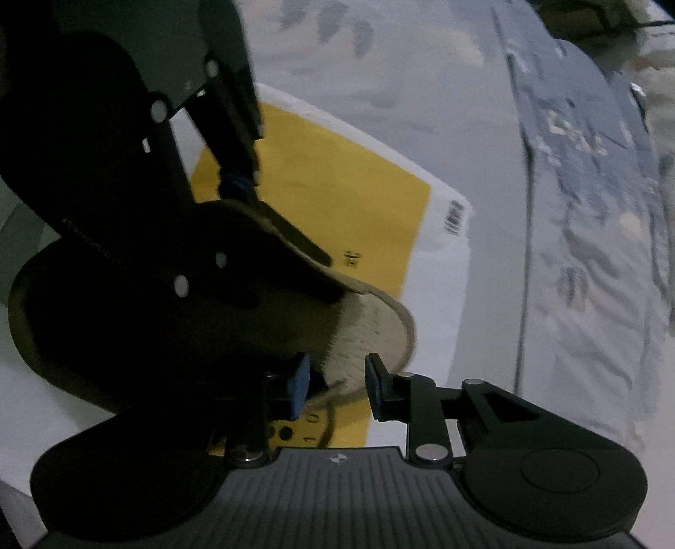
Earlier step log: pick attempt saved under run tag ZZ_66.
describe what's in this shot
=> A wrist-camera view of a black gripper by a dark open shoe with a pale inner sole, on a yellow and white printed sheet or packet over pale grey-blue patterned fabric.
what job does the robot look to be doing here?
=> It seems to be handling a dark sandal or slipper, though the exact goal isn't clear.
Estimate the distance between the camera and the spot at pixel (x=575, y=131). Answer in inches. Answer in a sentence.
=> In camera coordinates, the spot at pixel (x=575, y=131) has a depth of 21.3 inches.
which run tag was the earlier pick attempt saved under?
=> The pick attempt was saved under run tag ZZ_66.
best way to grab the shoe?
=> Pinch its rim gently
